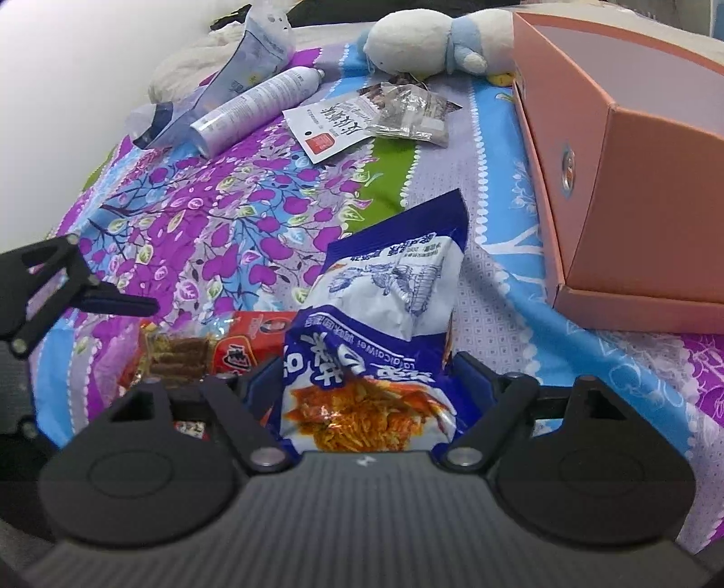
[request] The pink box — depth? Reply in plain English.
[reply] Measured from the camera, the pink box is 8.6cm away.
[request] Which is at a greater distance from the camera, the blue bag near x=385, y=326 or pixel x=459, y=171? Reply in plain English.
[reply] Of the blue bag near x=385, y=326 and pixel x=459, y=171, the more distant from the viewpoint is pixel x=459, y=171.
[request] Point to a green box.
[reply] I don't see any green box in this image.
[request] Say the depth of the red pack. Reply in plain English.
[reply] The image puts the red pack at a depth of 17.8cm.
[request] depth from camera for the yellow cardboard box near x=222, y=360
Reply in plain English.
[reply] This image doesn't seem to have a yellow cardboard box in it.
